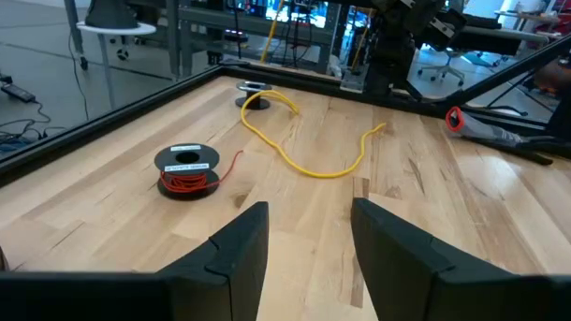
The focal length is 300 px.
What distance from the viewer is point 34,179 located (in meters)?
0.313

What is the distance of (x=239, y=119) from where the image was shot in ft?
1.678

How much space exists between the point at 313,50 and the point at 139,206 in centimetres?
215.3

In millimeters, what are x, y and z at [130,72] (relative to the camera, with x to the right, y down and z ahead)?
(-1520, -863, 2948)

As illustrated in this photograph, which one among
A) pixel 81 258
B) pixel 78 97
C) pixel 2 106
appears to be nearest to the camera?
pixel 81 258

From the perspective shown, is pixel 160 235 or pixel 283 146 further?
pixel 283 146

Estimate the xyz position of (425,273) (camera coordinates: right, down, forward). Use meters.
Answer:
(0.028, 0.023, 0.061)

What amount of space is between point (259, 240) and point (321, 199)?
0.861 feet

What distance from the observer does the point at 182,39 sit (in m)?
2.445

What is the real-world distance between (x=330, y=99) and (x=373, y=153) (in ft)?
0.769

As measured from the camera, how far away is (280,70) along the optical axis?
2.412 ft

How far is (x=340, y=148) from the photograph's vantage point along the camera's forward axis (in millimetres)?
463

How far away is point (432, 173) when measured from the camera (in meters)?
0.431

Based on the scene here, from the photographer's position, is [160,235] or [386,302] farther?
[160,235]

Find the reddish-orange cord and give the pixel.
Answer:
(185, 181)

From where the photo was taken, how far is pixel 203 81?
0.646 metres

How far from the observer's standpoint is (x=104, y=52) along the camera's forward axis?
66.47 inches

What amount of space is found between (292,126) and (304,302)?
0.327 metres
